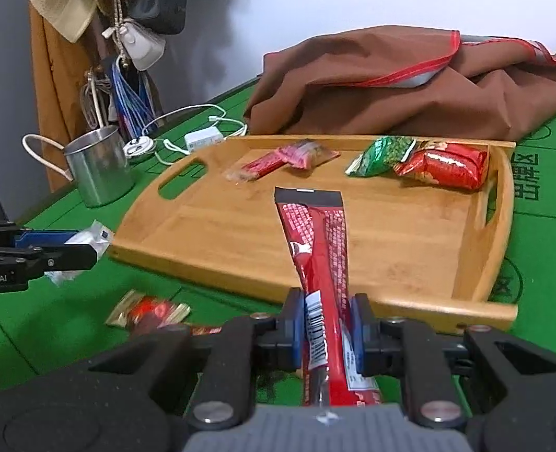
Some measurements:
### Work out how far the long red snack stick at pixel x=320, y=249 is from the camera's viewpoint. Report lengths in cm.
15.1 cm.

### What's the difference between how far pixel x=327, y=64 is and how far pixel x=544, y=287 is from the camera? Report lengths in cm.
23.0 cm.

### In this picture, how far from the camera is the gold-red wrapper at pixel x=148, y=312? Report lengths in cm.
27.9 cm.

### From the camera's point of view, which is nearer: pixel x=226, y=229 or pixel x=399, y=300?
Pixel x=399, y=300.

### I'd like the distance from the camera to pixel x=25, y=133. Report lengths in cm.
112.1 cm.

### If I'm looking through this camera, how far away is pixel x=51, y=367? Report lengths in cm.
27.1 cm.

